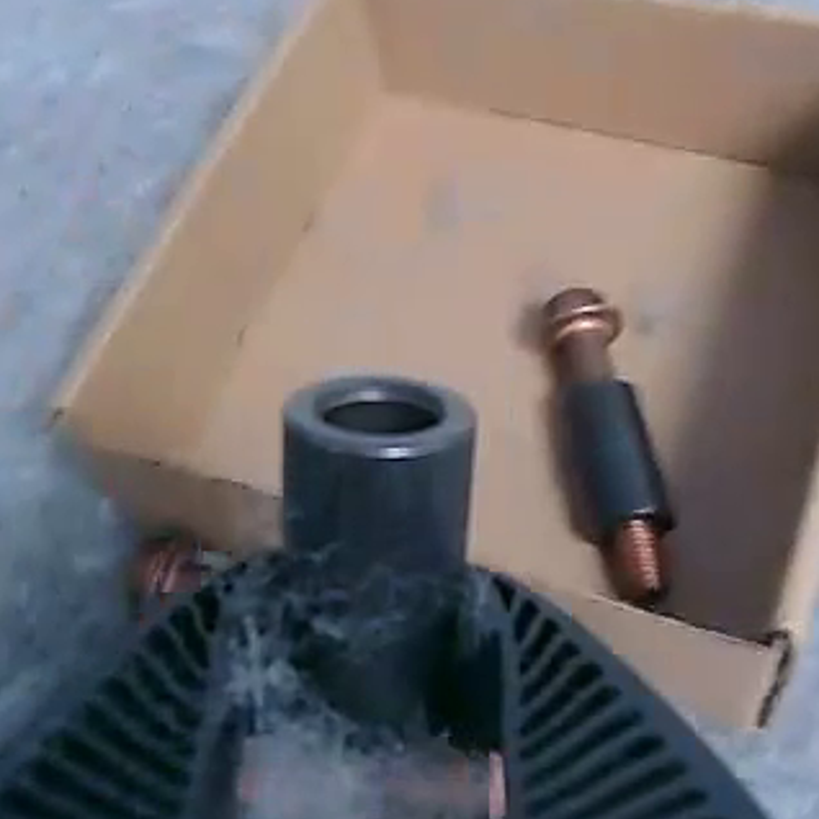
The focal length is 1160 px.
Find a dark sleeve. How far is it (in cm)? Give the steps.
Location: (382, 449)
Opposite edges: (285, 467), (473, 480)
Size in pixels = √((473 − 285)² + (480 − 467)²) = 188 px
Actual size ≈ 1.8 cm
Distance = focal length × actual size / size in pixels = 1160 × 1.8 / 188 = 11.1 cm
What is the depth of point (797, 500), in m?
0.258
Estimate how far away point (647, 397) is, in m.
0.277
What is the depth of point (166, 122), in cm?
35.4
